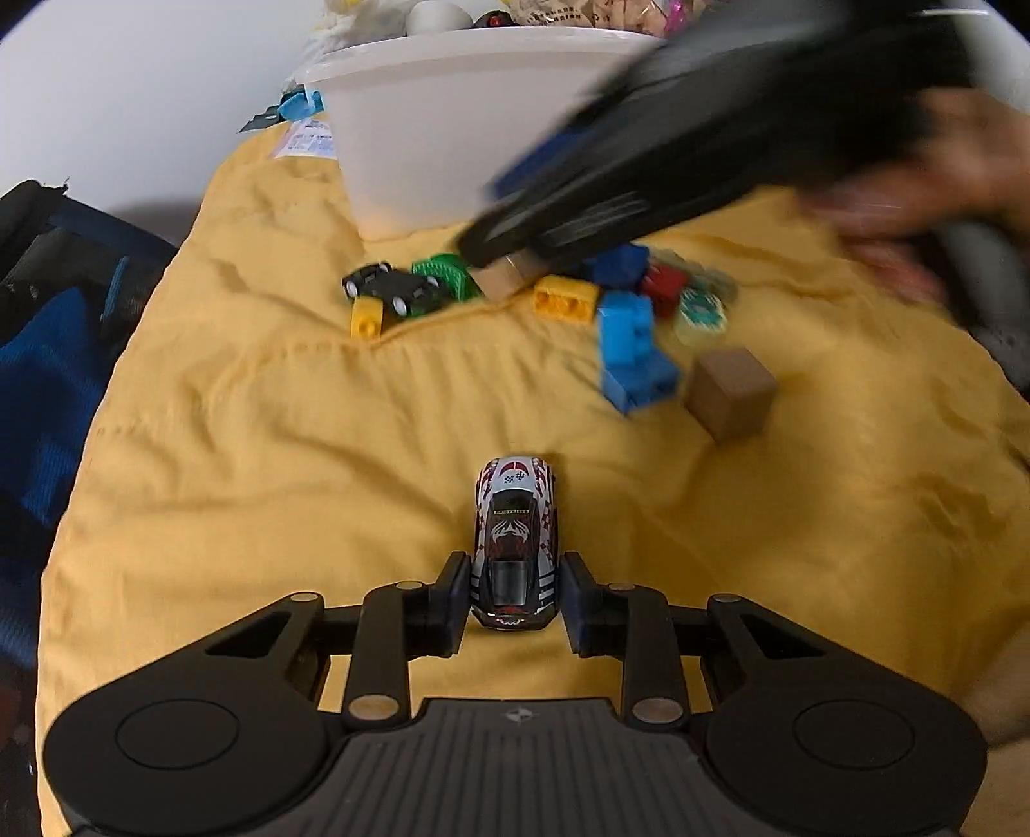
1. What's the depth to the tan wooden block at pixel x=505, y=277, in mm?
about 242 millimeters
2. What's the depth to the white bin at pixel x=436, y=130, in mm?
about 247 millimeters
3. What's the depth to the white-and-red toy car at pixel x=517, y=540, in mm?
about 148 millimeters
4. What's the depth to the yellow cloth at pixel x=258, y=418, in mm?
about 204 millimeters
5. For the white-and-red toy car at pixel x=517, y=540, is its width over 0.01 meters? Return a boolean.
true
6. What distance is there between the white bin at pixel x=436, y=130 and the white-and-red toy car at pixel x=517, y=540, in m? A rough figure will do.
about 0.26 meters
